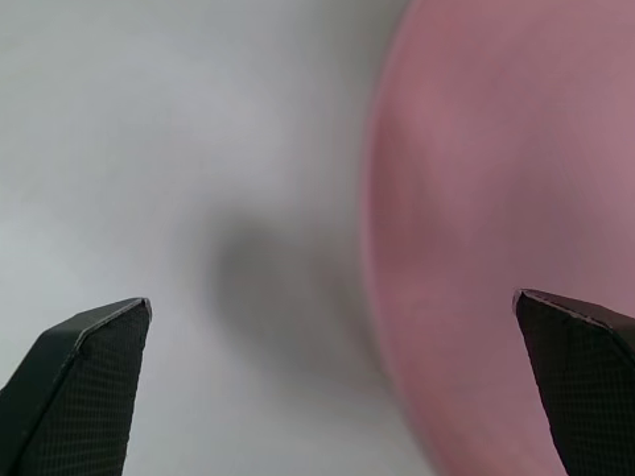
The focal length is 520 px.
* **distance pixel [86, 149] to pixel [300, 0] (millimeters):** 73
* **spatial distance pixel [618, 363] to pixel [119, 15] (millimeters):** 149
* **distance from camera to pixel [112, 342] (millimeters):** 82
